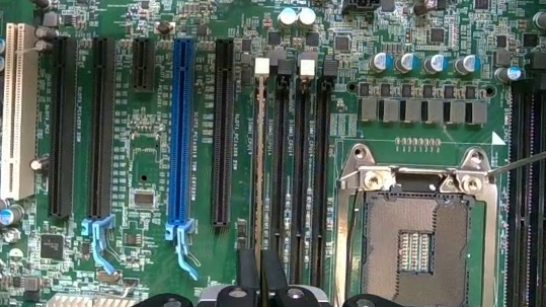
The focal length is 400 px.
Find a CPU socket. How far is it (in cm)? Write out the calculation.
Position in the image: (415, 244)
Endpoints: (363, 249), (466, 255)
Apparent size = √((466 − 363)² + (255 − 249)²) = 103 px
Real size ≈ 5.0 cm
Depth = focal length × real size / apparent size = 400 × 5.0 / 103 = 19.4 cm
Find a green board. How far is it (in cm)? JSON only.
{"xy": [411, 15], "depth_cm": 19.7}
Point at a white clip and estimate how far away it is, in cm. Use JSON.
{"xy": [261, 65], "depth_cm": 18.2}
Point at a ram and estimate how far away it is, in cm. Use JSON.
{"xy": [259, 157], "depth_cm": 19.6}
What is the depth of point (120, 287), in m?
0.203
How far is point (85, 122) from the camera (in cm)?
20.5
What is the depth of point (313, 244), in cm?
19.6
